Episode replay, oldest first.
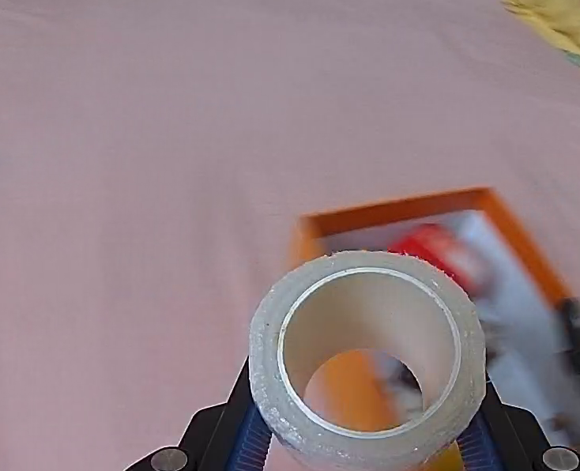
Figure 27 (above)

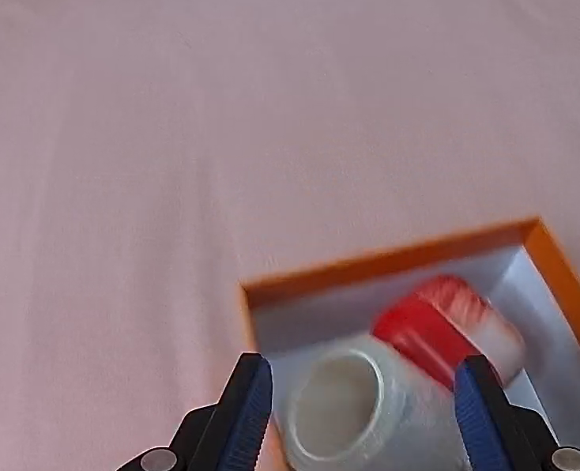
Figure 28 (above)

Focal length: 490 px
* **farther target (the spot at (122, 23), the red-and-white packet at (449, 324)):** The spot at (122, 23)
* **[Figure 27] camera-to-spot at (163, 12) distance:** 487mm
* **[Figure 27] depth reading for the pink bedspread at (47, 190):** 299mm
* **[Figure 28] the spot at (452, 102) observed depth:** 325mm
